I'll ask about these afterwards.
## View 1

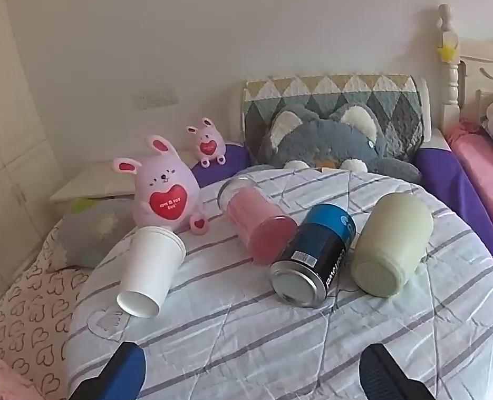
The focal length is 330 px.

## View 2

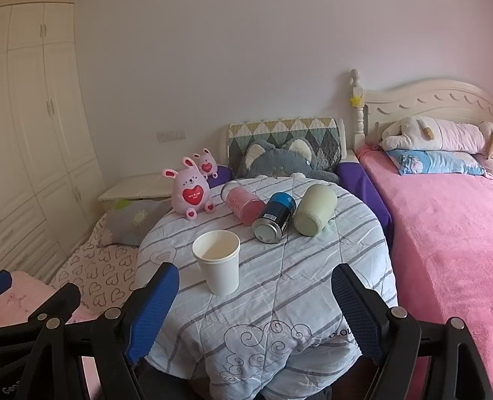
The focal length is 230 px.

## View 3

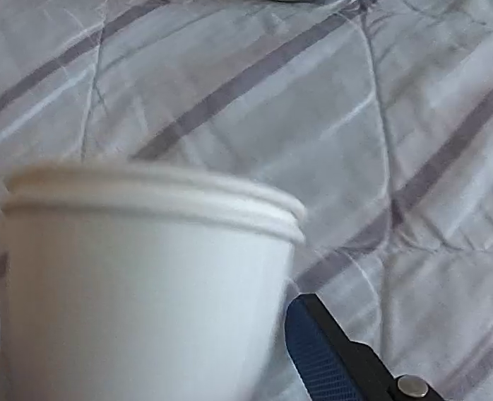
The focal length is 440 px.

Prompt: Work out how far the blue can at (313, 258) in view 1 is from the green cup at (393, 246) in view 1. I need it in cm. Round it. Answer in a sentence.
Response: Measured point to point, the blue can at (313, 258) in view 1 and the green cup at (393, 246) in view 1 are 8 cm apart.

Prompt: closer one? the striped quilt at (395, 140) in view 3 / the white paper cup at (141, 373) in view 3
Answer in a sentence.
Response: In the comparison between the striped quilt at (395, 140) in view 3 and the white paper cup at (141, 373) in view 3, the closer to the camera is the white paper cup.

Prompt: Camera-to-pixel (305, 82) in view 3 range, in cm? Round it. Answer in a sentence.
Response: Relative to the camera, pixel (305, 82) in view 3 sits at a depth of 16 cm.

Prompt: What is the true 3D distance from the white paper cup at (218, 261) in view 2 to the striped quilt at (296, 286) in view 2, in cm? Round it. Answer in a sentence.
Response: The striped quilt at (296, 286) in view 2 lies at a distance from the white paper cup at (218, 261) in view 2 of about 14 cm.

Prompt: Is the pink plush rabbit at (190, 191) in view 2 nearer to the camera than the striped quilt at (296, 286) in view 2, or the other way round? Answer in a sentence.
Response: Measured from the camera, the closer of the striped quilt at (296, 286) in view 2 and the pink plush rabbit at (190, 191) in view 2 is the striped quilt.

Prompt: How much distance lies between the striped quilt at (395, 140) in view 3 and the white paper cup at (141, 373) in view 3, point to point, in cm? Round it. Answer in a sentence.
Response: From the striped quilt at (395, 140) in view 3 to the white paper cup at (141, 373) in view 3 it is 11 cm.

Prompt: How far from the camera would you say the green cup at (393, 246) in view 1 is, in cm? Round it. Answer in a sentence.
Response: Looking through the camera, the green cup at (393, 246) in view 1 is about 30 cm away.

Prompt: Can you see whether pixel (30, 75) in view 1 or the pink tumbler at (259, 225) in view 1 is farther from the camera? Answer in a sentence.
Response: Looking at pixel (30, 75) in view 1 and the pink tumbler at (259, 225) in view 1, the one further back is pixel (30, 75) in view 1.

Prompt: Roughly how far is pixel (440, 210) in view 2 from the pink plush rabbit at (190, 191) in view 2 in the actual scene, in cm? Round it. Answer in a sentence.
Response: The Euclidean distance from pixel (440, 210) in view 2 to the pink plush rabbit at (190, 191) in view 2 measures 89 cm.

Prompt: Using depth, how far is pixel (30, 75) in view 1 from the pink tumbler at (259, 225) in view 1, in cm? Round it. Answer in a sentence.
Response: The segment joining pixel (30, 75) in view 1 and the pink tumbler at (259, 225) in view 1 has a length of 214 cm.

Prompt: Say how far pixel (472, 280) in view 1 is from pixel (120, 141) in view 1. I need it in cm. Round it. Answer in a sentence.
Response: The Euclidean distance from pixel (472, 280) in view 1 to pixel (120, 141) in view 1 measures 183 cm.

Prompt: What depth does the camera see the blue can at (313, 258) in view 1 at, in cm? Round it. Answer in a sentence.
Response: As far as I can tell, the blue can at (313, 258) in view 1 is 31 cm from the camera.

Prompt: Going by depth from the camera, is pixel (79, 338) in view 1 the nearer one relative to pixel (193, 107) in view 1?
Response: Yes

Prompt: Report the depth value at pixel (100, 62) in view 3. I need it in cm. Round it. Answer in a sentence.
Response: The range from the camera to pixel (100, 62) in view 3 is 16 cm.

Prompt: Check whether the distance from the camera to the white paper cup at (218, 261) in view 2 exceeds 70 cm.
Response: No

